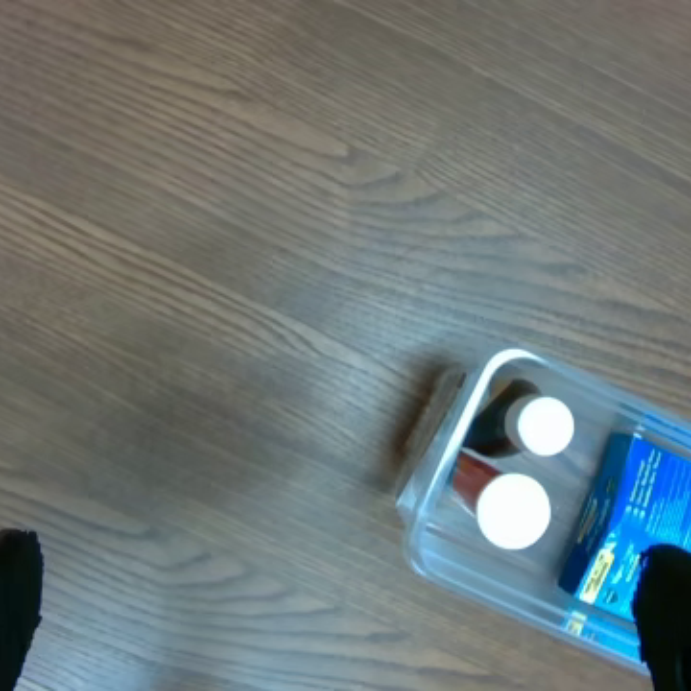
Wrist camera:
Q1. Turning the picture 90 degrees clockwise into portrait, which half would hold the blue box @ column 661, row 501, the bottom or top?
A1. bottom

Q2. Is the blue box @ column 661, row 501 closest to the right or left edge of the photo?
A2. right

